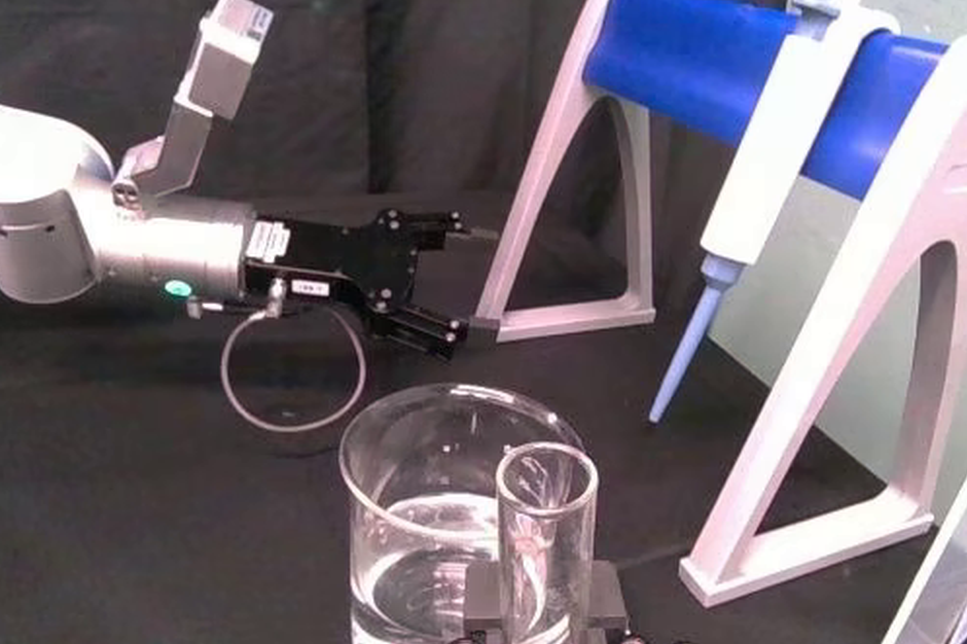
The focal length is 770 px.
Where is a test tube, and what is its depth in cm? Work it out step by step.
Position in the image: (547, 479)
Endpoints: (501, 591), (588, 591)
Size in pixels = 588 - 501 = 87 px
True size ≈ 1.6 cm
Depth = focal length · true size / size in pixels = 770 · 1.6 / 87 = 14.2 cm
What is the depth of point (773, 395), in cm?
36.3
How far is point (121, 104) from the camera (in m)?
0.78
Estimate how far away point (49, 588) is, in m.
0.37
